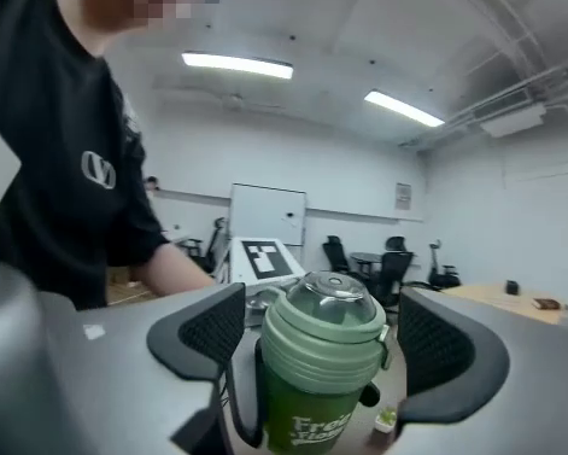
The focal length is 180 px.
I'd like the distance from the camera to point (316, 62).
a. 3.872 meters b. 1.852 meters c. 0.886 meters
b
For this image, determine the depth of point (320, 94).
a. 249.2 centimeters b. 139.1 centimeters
a
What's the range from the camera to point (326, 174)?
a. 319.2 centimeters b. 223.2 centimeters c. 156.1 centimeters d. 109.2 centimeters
a
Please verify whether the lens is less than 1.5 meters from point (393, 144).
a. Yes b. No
b
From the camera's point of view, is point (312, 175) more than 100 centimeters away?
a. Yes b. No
a
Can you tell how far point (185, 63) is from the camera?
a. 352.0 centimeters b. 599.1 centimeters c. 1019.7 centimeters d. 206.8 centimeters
d
